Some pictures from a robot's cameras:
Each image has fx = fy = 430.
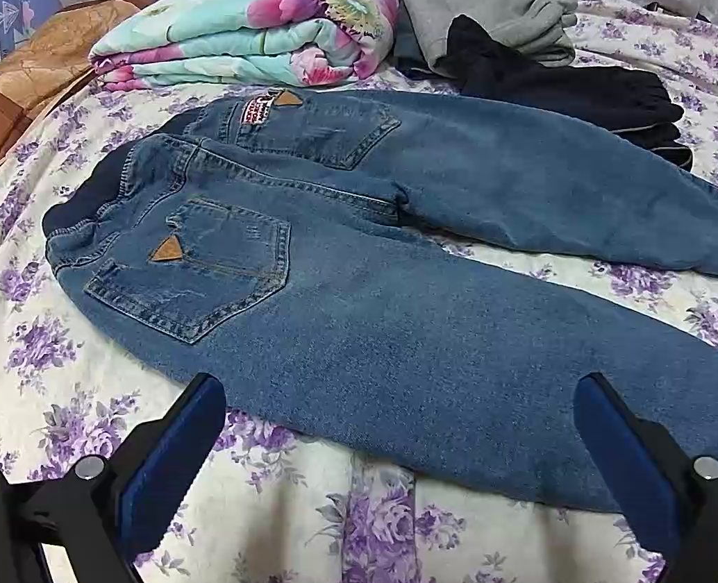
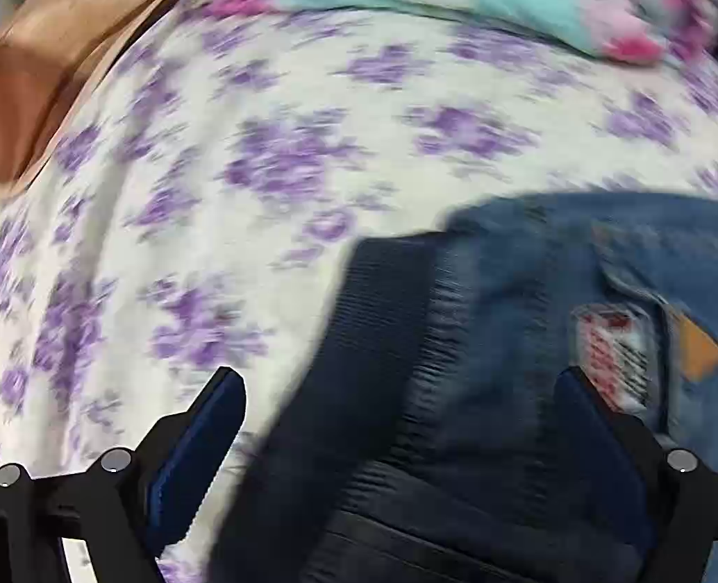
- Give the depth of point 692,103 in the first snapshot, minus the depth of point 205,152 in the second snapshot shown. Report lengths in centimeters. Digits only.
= 25.4
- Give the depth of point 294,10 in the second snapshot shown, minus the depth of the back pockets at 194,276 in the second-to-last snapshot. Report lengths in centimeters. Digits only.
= 5.0
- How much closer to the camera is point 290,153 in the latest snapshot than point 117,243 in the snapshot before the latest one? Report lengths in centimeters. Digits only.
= 4.8
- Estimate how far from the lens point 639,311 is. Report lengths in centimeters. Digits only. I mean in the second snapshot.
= 12.7
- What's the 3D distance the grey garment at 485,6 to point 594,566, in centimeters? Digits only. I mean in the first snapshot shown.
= 61.4
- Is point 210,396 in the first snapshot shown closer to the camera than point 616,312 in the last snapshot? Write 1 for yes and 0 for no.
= 1
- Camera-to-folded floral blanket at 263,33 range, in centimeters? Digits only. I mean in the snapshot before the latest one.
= 44.1
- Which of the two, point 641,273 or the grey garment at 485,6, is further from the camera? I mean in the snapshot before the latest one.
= grey garment at 485,6
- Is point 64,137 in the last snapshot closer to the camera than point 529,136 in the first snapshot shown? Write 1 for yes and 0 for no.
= 1
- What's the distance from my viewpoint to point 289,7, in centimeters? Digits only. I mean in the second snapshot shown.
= 28.3
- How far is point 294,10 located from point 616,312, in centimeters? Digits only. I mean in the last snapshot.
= 31.2
